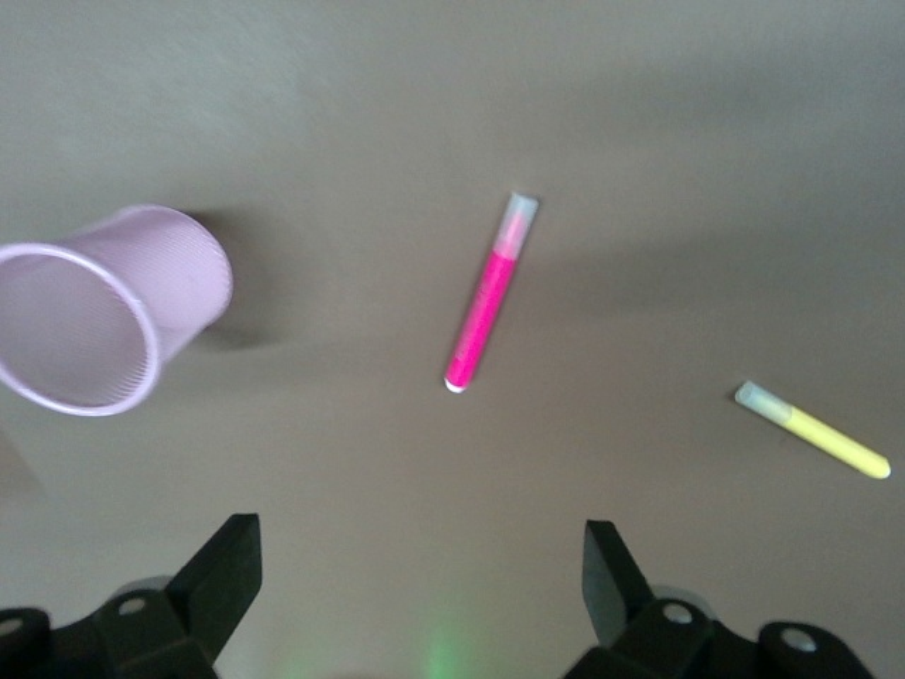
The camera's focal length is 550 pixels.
> If crop_x is updated from the marker seen at (485, 304)'s center x to the cup seen at (99, 304)'s center x, does the crop move toward the left or right? Return JSON.
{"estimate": "left"}
> A pointer held at the cup seen at (99, 304) should indicate the marker seen at (485, 304). Which way in the image does it aim horizontally, left or right? Return JSON.
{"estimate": "right"}
